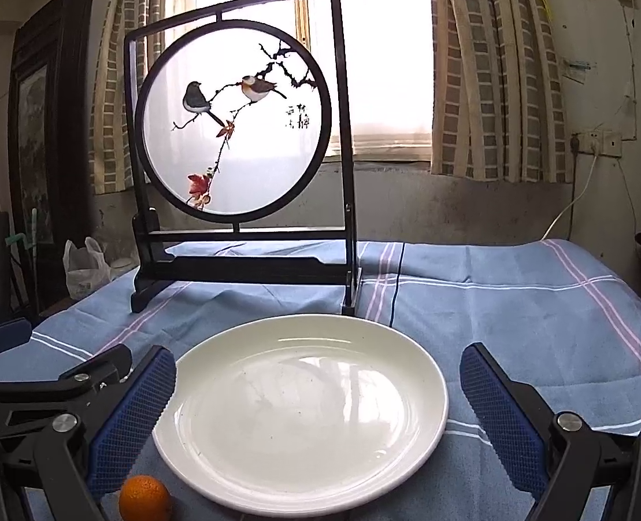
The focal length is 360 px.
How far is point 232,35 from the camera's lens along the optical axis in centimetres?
41.8

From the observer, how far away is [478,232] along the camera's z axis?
110.3cm

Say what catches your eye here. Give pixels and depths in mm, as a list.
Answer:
- white plate [202, 455]: 246 mm
- blue striped cloth [548, 317]: 403 mm
- bird screen [239, 132]: 468 mm

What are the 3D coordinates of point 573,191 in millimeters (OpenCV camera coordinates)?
(831, -220, 940)

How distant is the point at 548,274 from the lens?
51.4 cm

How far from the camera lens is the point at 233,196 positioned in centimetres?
50.1

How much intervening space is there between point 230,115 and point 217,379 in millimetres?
348

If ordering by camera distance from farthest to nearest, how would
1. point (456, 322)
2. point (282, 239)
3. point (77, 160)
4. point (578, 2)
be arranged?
point (77, 160) → point (578, 2) → point (282, 239) → point (456, 322)

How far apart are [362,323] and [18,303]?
7.433ft

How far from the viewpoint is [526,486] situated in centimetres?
6.3

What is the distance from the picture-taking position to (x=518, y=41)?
739mm

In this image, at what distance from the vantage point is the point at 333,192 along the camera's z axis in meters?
1.192

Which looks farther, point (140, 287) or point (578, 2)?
point (578, 2)

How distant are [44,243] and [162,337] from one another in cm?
148.4

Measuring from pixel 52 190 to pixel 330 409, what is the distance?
1.606 metres

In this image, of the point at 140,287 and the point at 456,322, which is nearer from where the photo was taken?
the point at 456,322

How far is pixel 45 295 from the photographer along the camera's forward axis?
4.659ft

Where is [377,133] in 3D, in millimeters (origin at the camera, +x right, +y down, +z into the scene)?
(191, -425, 1130)
